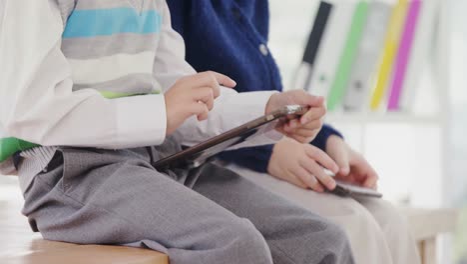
Between the point at [353, 168] and the digital tablet at [228, 139], the greater distance from the camera belongs to the point at [353, 168].
The distance separating the point at [99, 9] and the point at [119, 200] is roughly 0.3 m.
The range from the camera to the point at [123, 108] is 1.7 m.
Relative to the camera, the point at [119, 200] sits at a depth of 1.6 m.
